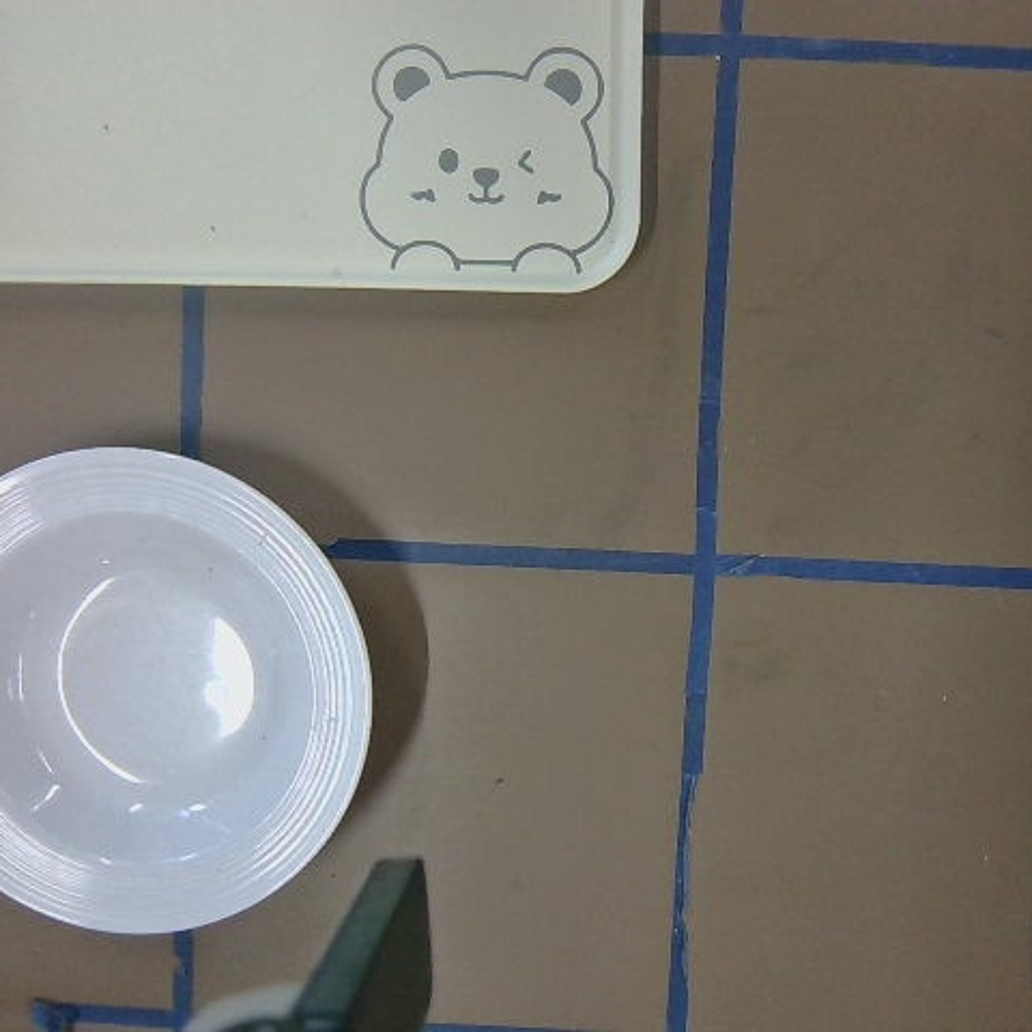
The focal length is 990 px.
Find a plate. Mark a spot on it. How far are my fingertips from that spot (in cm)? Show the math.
Where the fingertips would meet: pixel (727, 883), depth ≈ 16.0 cm
Plate: pixel (166, 667), depth ≈ 47.6 cm
Ahead = object depth - fingertip depth = 47.6 - 16.0 = 31.6 cm
Right of the fingertips ≈ -24.7 cm
Down from the fingertips ≈ 1.6 cm
Total distance = sqrt(ahead^2 + right^2 + down^2) = sqrt(31.6^2 + (-24.7)^2 + 1.6^2) = 40.1 cm
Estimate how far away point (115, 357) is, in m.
0.469
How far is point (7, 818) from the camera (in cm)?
46.1
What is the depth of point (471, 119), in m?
0.457
